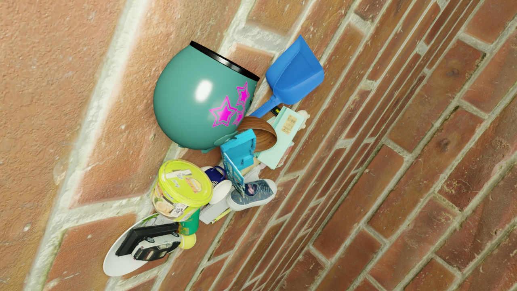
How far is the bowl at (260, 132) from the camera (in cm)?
105.3
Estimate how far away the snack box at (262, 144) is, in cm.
120.7
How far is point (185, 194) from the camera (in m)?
0.88
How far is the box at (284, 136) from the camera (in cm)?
115.1
